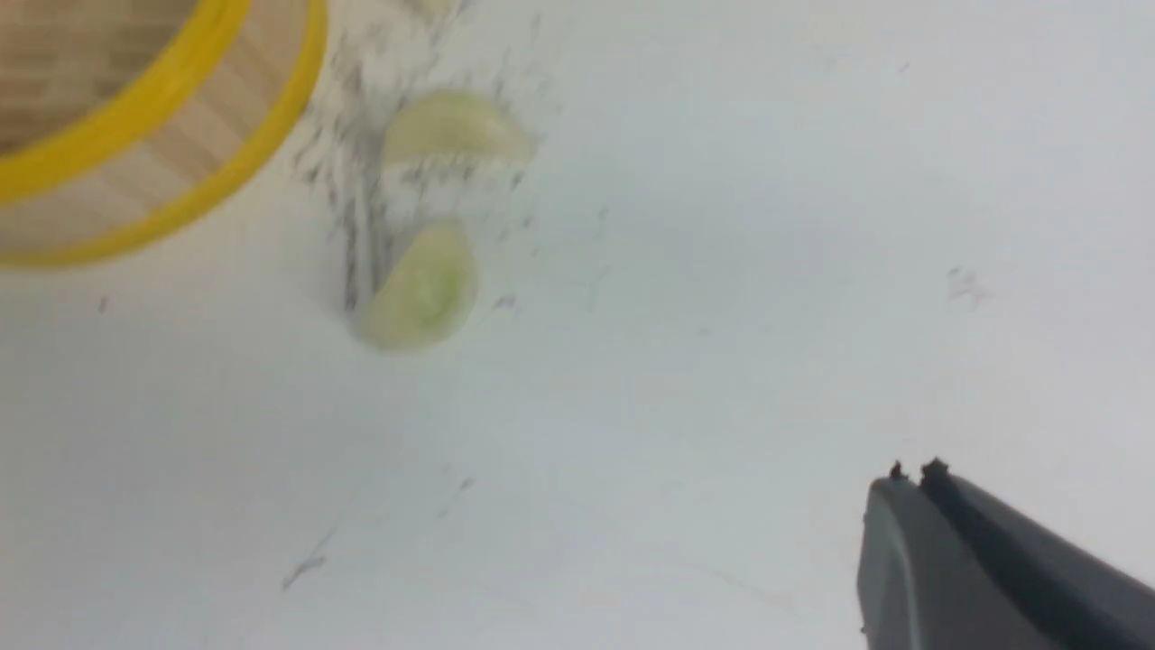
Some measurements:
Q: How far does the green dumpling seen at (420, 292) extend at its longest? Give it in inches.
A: It measures roughly 2.2 inches.
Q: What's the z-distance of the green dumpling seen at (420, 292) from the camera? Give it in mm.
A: Approximately 326 millimeters.
